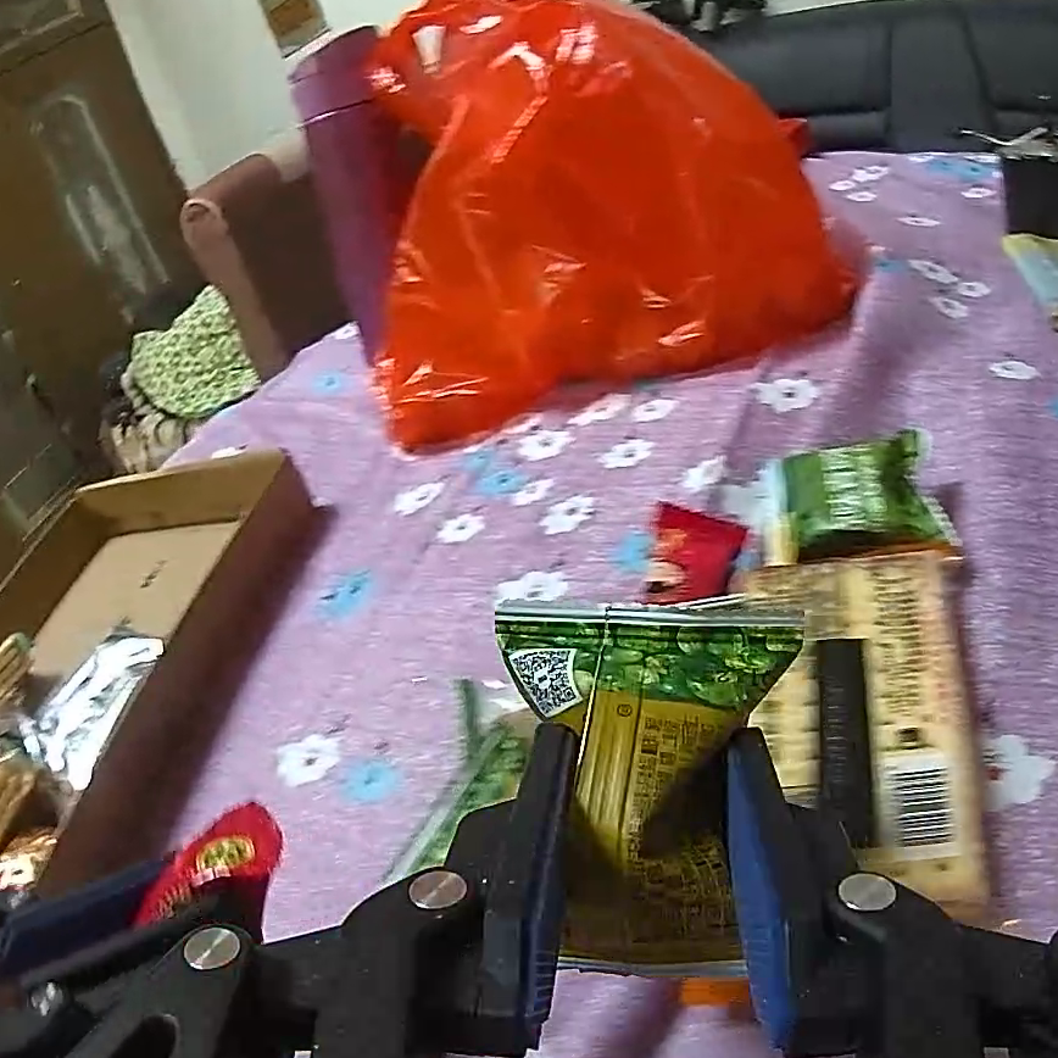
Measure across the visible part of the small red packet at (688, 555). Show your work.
True size ≈ 2.8 cm
Edges: (649, 552), (737, 560)
Size in pixels = sqrt((737 - 649)^2 + (560 - 552)^2) = 88 px
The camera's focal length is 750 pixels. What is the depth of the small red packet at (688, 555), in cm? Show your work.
Depth = focal length * true size / size in pixels = 750 * 2.8 / 88 = 23.9 cm
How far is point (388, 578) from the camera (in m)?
0.300
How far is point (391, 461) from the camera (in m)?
0.377
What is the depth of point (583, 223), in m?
0.314
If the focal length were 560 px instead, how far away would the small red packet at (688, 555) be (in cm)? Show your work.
Depth = focal length * true size / size in pixels = 560 * 2.8 / 88 = 17.8 cm
